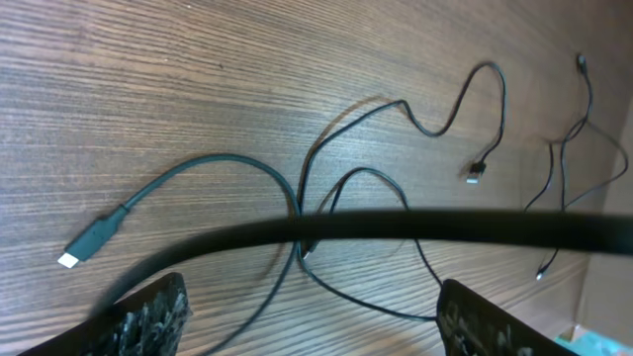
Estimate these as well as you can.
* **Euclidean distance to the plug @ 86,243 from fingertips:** 144 mm
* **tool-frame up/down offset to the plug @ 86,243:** down 34 mm
